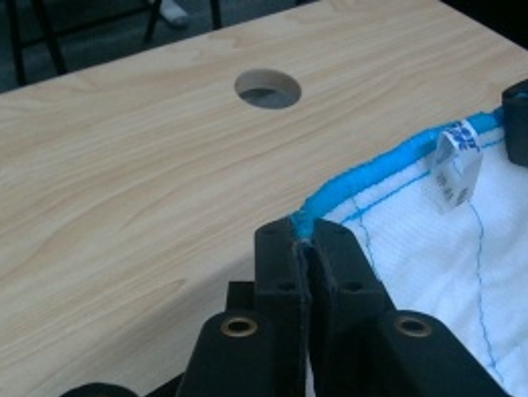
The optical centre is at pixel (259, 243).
<question>pos of the small label relative to cam, x forward, y left, z up, in inches</question>
<answer>4.4, -2.0, 0.8</answer>
